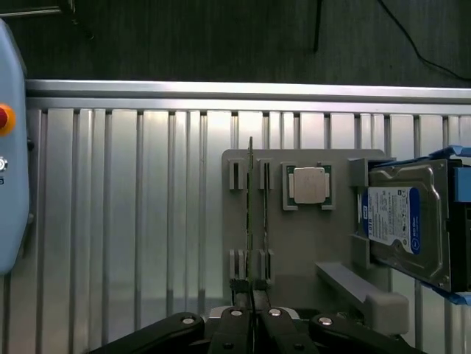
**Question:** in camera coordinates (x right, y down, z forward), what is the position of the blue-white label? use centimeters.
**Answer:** (15.6, 2.8, 28.8)

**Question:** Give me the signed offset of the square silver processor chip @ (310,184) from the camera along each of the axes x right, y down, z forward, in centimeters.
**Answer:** (9.0, 0.4, 34.8)

